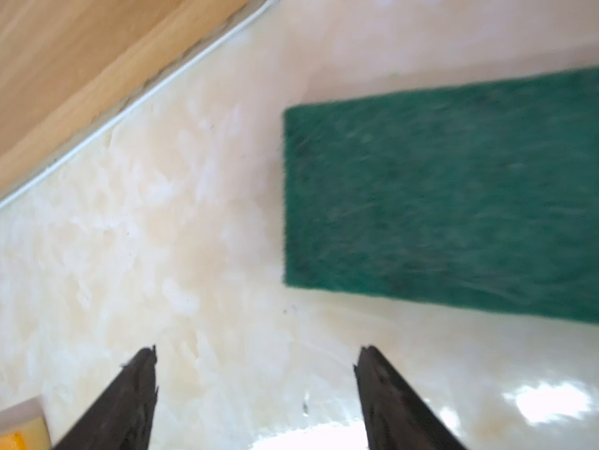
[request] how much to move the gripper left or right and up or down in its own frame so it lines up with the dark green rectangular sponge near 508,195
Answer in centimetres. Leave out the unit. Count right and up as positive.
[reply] [8.0, 4.3]
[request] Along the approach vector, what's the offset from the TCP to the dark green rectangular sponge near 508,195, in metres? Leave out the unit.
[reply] 0.022
